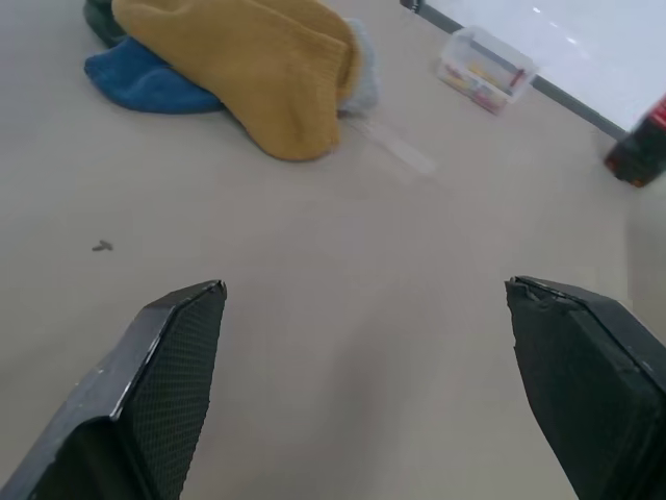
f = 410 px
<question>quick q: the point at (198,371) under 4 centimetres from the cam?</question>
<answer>no</answer>
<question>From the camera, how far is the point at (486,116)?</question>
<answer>45.8 centimetres</answer>
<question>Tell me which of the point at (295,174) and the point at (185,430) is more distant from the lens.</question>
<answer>the point at (295,174)</answer>
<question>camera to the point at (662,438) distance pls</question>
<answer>5.5 centimetres</answer>
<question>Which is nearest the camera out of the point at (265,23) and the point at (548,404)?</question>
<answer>the point at (548,404)</answer>
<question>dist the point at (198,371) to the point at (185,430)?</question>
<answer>1.1 centimetres</answer>
